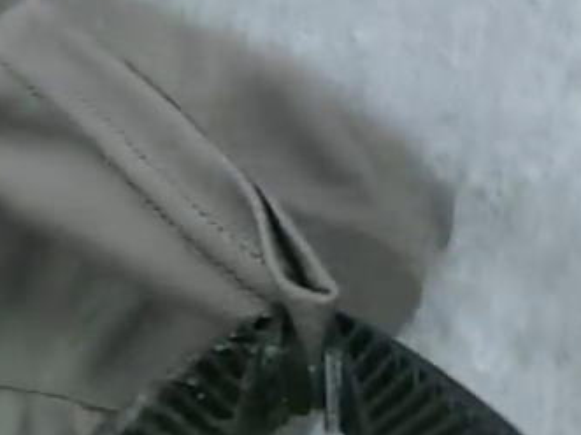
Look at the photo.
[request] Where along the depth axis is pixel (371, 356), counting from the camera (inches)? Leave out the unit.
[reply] 4.6
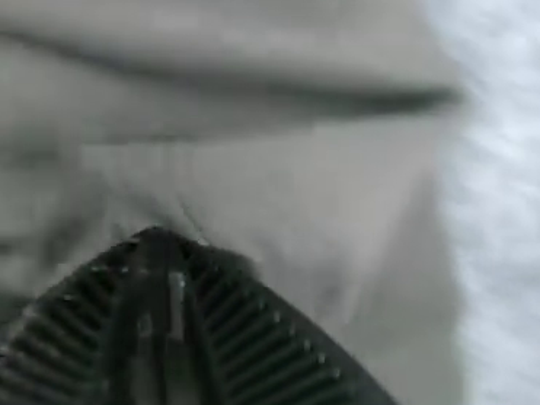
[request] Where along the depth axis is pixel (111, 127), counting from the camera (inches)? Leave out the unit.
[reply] 4.8
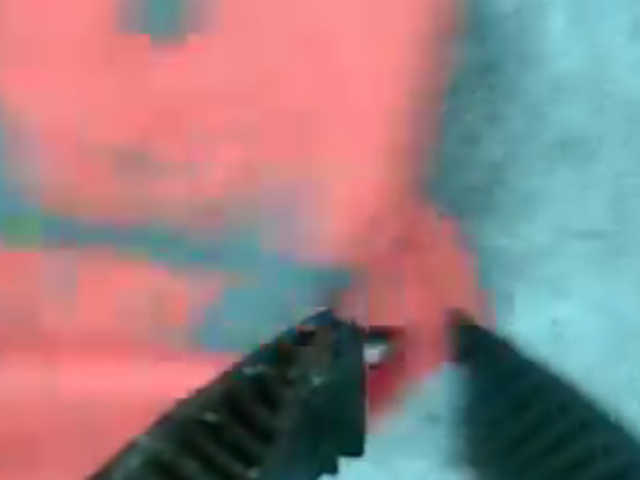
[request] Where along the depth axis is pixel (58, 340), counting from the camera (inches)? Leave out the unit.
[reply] 6.0
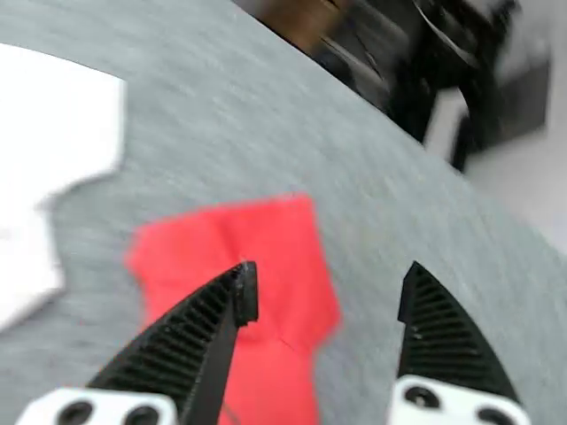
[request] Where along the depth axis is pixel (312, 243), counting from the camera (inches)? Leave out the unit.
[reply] 13.8
